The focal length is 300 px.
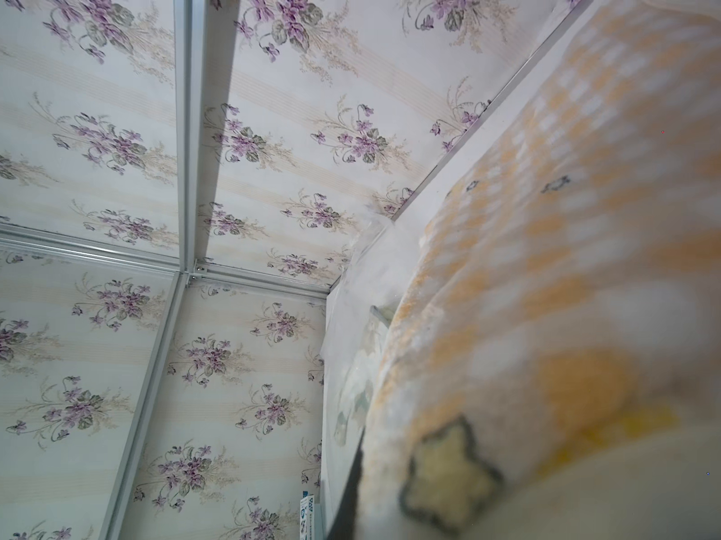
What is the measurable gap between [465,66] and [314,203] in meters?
0.372

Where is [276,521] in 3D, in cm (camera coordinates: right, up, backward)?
(-19.1, -54.1, -71.5)

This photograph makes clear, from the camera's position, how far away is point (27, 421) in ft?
2.041

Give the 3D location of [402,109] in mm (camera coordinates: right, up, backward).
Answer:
(71, 244, -489)

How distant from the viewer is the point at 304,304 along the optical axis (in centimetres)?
97.0

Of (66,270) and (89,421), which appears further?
(66,270)

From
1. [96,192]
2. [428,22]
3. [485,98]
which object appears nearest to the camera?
[428,22]

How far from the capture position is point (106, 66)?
443 millimetres

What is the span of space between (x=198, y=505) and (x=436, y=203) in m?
0.763

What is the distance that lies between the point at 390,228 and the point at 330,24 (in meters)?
0.321

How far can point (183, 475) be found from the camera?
683 mm

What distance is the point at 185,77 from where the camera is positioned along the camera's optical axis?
1.344 feet

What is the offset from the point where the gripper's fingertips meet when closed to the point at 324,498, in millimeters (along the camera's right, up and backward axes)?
(-82, -412, -571)

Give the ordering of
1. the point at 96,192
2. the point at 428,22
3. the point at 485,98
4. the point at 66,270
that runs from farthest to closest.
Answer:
the point at 66,270 > the point at 96,192 > the point at 485,98 > the point at 428,22

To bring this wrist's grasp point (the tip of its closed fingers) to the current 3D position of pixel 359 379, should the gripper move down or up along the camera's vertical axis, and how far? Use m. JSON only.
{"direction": "down", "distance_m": 0.134}

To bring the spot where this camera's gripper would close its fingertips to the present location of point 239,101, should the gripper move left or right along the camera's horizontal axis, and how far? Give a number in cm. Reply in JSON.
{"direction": "left", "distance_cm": 19.3}

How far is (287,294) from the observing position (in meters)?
0.957

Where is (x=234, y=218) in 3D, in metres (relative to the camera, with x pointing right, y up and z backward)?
(-0.281, 0.109, -0.704)

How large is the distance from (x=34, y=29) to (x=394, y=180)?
1.755 ft

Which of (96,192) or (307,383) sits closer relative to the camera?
(96,192)

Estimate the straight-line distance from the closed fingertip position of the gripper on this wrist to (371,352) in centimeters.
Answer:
44.3

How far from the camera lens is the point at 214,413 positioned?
752 millimetres

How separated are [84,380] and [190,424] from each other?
0.227 m

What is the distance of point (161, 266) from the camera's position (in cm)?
80.9

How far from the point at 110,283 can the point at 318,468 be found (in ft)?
2.182

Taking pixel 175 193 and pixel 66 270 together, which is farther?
pixel 66 270

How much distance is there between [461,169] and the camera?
47.1 cm
